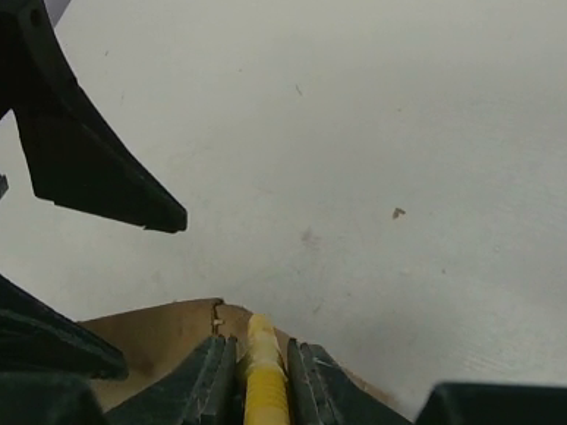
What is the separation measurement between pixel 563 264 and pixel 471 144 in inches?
4.17

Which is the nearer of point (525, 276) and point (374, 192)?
point (525, 276)

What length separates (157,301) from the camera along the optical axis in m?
0.506

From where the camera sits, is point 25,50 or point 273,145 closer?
point 25,50

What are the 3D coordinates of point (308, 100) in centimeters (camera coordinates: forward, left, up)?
(50.5, -2.2, 9.9)

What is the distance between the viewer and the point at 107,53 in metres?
0.658

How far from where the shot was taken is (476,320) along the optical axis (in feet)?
1.268

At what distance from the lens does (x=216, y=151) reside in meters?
0.533

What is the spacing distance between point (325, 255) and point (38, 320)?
28.8cm

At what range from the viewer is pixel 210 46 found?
58.5 centimetres

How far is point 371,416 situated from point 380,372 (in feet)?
1.079

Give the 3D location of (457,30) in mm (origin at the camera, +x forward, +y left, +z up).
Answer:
(463, -142, 149)

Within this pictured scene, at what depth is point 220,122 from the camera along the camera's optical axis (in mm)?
543

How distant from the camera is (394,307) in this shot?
0.413 meters

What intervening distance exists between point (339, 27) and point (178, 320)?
1.221 feet

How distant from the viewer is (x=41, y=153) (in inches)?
9.49

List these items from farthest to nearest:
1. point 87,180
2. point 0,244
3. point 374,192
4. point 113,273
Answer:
point 0,244 > point 113,273 > point 374,192 > point 87,180

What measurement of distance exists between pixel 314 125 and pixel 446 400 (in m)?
0.461

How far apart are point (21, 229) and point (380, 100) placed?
0.409 metres

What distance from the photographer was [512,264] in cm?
38.7

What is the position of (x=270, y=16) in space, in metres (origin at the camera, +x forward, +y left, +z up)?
(0.561, 0.013, 0.195)

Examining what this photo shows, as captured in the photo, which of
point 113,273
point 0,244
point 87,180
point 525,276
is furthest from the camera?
point 0,244
